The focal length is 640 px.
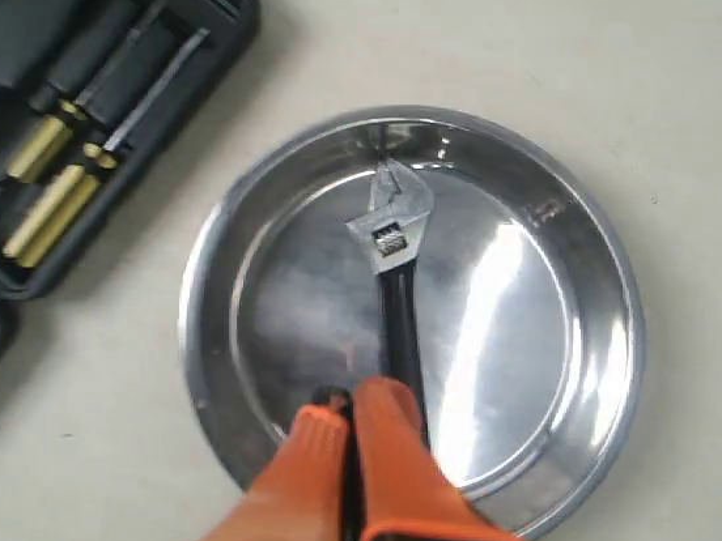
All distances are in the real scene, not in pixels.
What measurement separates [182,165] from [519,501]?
0.851 feet

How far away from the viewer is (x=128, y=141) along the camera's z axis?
34.9 centimetres

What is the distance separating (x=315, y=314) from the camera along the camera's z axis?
36.3 cm

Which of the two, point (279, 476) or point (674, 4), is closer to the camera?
point (279, 476)

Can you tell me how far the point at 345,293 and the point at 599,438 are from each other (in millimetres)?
150

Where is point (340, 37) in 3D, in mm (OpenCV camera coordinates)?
(-12, -135, 371)

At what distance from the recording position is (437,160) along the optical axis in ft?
1.175

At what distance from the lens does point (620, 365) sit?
0.327 meters

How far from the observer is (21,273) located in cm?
34.8

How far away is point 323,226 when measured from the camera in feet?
1.197

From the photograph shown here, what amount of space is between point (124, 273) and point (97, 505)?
12.9cm

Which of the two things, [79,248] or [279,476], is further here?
[79,248]

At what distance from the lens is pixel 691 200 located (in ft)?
1.194

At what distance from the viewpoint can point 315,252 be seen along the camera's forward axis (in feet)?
1.196

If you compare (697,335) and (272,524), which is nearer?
(272,524)

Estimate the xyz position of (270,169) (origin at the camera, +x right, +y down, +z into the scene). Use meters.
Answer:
(-0.047, -0.052, 0.329)

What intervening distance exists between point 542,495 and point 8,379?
29.8cm

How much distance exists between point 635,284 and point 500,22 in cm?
16.5

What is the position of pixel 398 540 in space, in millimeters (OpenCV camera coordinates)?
(4, 29, 71)

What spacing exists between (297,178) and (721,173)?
23.6cm

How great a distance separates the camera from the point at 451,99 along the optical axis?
0.369 metres
